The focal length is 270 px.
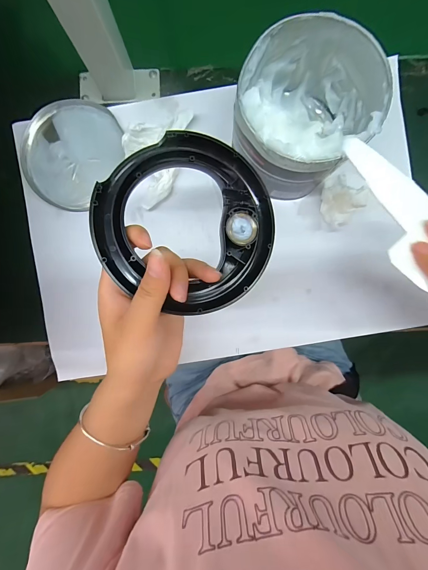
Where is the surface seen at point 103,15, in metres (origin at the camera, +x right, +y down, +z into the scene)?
(-0.103, -0.252, 0.252)

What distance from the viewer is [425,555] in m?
0.157

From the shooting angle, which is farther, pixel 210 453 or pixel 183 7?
pixel 183 7

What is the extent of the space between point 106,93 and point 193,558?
438 mm

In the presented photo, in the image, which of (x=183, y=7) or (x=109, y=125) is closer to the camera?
(x=109, y=125)

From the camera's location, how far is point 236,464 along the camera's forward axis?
20.3 centimetres

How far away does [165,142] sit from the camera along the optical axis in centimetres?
20.2

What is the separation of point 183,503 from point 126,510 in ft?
0.297

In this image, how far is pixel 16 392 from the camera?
0.891 metres

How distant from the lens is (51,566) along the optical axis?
0.677 ft

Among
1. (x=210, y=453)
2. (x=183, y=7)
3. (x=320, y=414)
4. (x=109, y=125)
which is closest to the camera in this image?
(x=210, y=453)

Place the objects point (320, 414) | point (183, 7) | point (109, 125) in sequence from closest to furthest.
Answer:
point (320, 414)
point (109, 125)
point (183, 7)

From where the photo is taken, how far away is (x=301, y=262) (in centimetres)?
33.7

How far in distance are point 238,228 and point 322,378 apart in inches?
11.55

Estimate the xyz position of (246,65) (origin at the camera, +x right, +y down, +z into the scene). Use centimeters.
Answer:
(2.8, -19.1, 23.4)

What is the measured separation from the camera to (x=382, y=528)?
170 mm

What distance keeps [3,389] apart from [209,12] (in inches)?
49.58

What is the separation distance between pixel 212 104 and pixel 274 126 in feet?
0.447

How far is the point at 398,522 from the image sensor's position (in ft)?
0.561

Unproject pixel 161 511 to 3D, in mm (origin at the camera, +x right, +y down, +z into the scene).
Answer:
(-39, 166, 197)

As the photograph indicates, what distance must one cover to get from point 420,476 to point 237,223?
0.225 metres

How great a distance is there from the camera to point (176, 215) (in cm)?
33.2
